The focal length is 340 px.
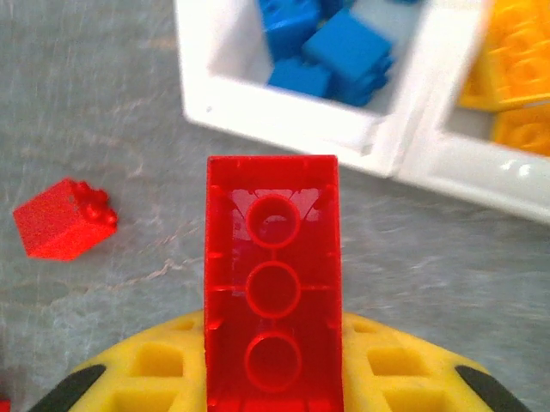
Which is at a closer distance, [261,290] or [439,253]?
[261,290]

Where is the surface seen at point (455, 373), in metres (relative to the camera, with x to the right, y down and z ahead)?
(0.032, 0.031, 0.061)

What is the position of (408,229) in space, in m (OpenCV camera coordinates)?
(0.073, 0.015, 0.187)

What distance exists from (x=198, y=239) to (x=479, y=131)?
0.18 m

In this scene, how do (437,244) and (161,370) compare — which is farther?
(437,244)

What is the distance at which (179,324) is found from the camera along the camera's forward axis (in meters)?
0.08

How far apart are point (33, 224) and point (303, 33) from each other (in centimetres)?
18.9

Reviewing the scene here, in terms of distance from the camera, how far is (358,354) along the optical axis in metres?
0.07

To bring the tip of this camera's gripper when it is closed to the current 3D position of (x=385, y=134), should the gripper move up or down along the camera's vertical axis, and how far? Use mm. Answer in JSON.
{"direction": "up", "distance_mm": 67}

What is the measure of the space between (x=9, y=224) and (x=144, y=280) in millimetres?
111

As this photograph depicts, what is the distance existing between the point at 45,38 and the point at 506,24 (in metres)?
0.32

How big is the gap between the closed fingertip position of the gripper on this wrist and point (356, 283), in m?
0.10

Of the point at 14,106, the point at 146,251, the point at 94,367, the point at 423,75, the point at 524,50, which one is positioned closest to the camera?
the point at 94,367

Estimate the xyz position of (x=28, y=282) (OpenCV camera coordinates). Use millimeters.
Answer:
(-161, 52, 215)

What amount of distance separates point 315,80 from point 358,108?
0.113ft

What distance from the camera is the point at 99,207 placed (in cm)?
20.0

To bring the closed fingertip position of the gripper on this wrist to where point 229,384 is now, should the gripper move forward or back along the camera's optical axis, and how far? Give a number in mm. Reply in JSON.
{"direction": "back", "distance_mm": 25}

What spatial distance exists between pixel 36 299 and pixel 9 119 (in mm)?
140

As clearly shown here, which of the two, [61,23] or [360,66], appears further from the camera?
[61,23]

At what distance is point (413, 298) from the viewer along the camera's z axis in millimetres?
178

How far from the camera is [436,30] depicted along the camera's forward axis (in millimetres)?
127

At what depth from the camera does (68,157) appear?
0.769 ft

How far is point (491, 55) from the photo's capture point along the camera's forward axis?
0.17 m

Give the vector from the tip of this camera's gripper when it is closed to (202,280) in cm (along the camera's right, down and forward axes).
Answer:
(-4.5, 1.0, 10.5)

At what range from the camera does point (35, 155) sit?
239mm

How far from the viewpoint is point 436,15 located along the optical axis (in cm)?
12.9

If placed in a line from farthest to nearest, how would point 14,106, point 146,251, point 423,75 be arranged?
point 14,106 → point 146,251 → point 423,75
